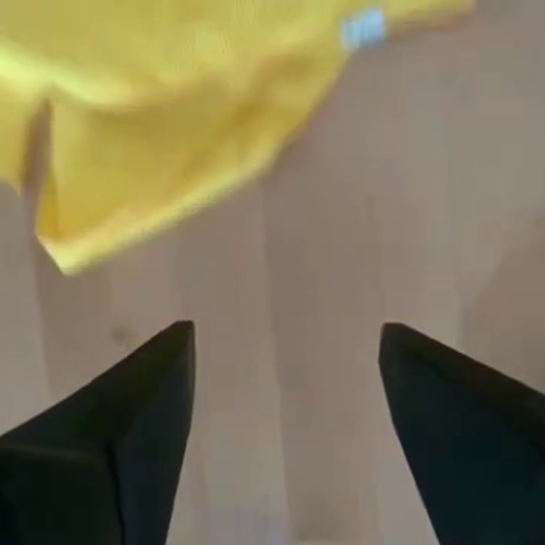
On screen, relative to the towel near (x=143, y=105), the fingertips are lower.
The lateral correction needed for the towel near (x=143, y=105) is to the left.
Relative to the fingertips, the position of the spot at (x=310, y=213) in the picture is higher.
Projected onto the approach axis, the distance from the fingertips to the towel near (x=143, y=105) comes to 19.1 centimeters.
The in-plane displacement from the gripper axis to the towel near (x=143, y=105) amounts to 5.9 centimeters left and 4.6 centimeters up.
